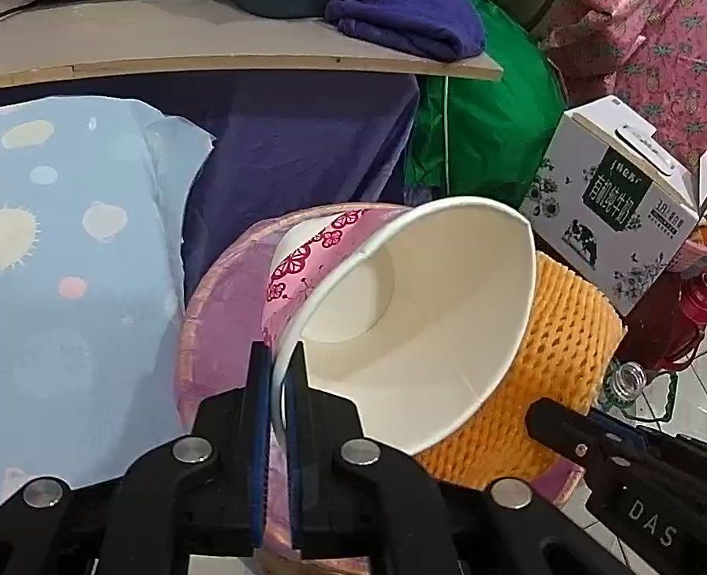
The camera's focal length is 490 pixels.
the depth at the spot at pixel (230, 478)?
[A] 77 mm
[B] 152 mm
[C] 302 mm
A
the depth at the spot at pixel (556, 15)?
[A] 584 mm
[B] 398 mm
[C] 856 mm
C
the depth at the spot at pixel (235, 269)?
[A] 547 mm
[B] 288 mm
[C] 1036 mm
[D] 1964 mm
B
the depth at the spot at pixel (564, 103)?
[A] 495 mm
[B] 837 mm
B
the depth at the spot at pixel (495, 375)?
[A] 89 mm
[B] 161 mm
[C] 49 mm
[D] 291 mm
B
the depth at the spot at pixel (98, 369)?
[A] 127 mm
[B] 248 mm
[C] 65 mm
B
